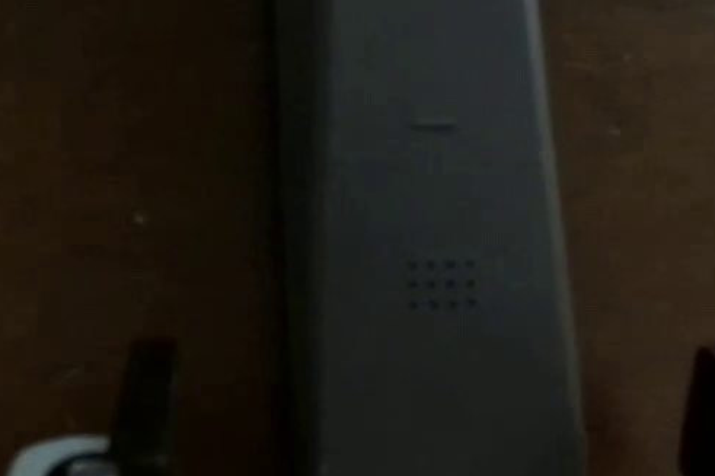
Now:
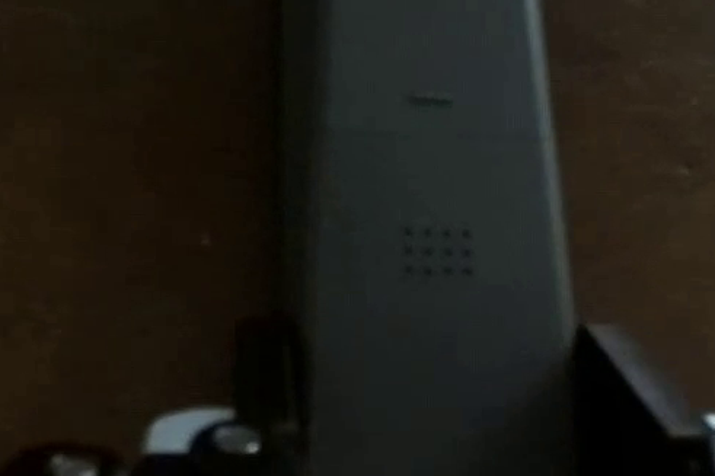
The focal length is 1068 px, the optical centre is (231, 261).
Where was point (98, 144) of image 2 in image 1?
[26, 122]
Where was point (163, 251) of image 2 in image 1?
[96, 231]
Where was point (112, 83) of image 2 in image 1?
[38, 57]
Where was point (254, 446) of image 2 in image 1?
on the gripper
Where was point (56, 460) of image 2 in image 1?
on the gripper
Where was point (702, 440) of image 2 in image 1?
on the gripper
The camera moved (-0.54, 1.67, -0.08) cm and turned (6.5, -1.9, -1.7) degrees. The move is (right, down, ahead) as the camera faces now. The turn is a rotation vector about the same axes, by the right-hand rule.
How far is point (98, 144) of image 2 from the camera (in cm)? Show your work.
Match in image 1: (26, 122)
Lens distortion: small
Without the rotation = (26, 122) rotated by (-6.5, 1.9, 1.7) degrees = (66, 239)
Shift in y = 239 - 144 = 95 px
Pixels from centre = 239 - 261 = -22 px
Depth = (focal length * move down - pixels from centre * move ahead) / shift = (1068 * 1.67 - (-22) * (-0.08)) / 95 = (1783.56 - 1.76) / 95 = 1781.8 / 95 = 18.8 cm
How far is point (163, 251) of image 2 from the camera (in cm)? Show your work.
Match in image 1: (96, 231)
Lens distortion: small
Without the rotation = (96, 231) rotated by (-6.5, 1.9, 1.7) degrees = (131, 349)
Shift in y = 349 - 251 = 98 px
Pixels from centre = 349 - 261 = 88 px
Depth = (focal length * move down - pixels from centre * move ahead) / shift = (1068 * 1.67 - 88 * (-0.08)) / 98 = (1783.56 - (-7.04)) / 98 = 1790.6 / 98 = 18.3 cm
